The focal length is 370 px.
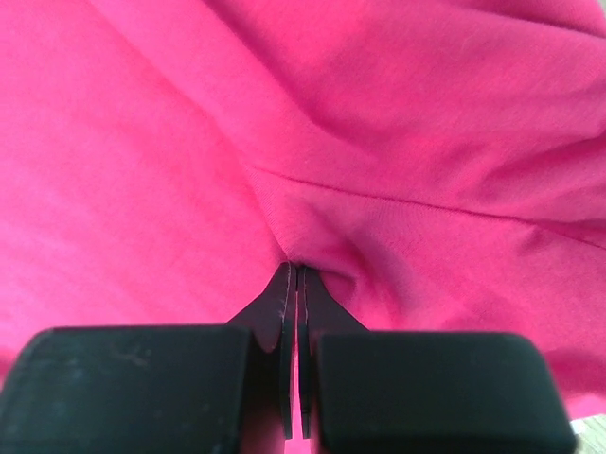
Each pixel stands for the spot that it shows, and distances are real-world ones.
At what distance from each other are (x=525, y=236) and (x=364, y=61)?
90 mm

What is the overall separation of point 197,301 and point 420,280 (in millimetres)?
97

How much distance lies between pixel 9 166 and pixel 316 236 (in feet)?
0.395

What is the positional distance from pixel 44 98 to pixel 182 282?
0.085 m

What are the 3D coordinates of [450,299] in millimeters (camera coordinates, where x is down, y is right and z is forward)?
(30, 61, 154)

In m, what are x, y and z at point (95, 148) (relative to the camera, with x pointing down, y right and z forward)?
(-0.029, -0.077, 0.136)

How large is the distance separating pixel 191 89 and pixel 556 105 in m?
0.117

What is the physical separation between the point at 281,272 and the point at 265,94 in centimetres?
6.0

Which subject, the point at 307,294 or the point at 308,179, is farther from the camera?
the point at 308,179

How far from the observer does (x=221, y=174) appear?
0.138m

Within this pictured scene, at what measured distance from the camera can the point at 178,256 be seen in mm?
155

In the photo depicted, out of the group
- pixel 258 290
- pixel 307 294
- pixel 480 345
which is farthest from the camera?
pixel 258 290

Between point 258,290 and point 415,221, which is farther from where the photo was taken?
point 258,290

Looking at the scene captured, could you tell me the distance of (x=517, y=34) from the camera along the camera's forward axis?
0.357 feet

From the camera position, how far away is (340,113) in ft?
0.409

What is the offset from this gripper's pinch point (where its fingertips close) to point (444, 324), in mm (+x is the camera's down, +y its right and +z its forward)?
(24, 63, 9)

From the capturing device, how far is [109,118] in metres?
0.131

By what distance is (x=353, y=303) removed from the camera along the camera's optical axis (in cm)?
15.4

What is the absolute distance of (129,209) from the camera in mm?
146

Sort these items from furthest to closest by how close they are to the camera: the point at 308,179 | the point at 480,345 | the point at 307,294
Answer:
the point at 308,179
the point at 307,294
the point at 480,345

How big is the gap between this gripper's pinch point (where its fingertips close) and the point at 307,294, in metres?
0.041

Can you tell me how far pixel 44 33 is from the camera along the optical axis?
120mm

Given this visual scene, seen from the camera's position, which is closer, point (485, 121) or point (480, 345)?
point (480, 345)

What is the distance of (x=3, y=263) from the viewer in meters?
0.160

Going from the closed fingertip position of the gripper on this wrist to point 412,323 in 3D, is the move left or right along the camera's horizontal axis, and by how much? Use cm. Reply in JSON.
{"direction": "right", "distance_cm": 4.9}

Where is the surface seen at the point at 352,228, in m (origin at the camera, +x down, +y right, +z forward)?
(0.001, 0.018, 0.141)

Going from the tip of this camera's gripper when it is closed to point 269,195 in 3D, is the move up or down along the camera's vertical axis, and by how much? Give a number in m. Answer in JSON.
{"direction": "up", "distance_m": 0.029}
